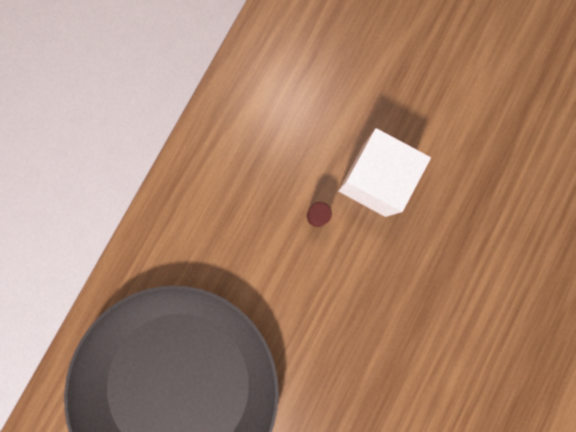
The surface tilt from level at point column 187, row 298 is 37°.
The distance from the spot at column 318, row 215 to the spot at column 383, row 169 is 3 inches.
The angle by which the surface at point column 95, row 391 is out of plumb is 58°.
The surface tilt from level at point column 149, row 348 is 0°.
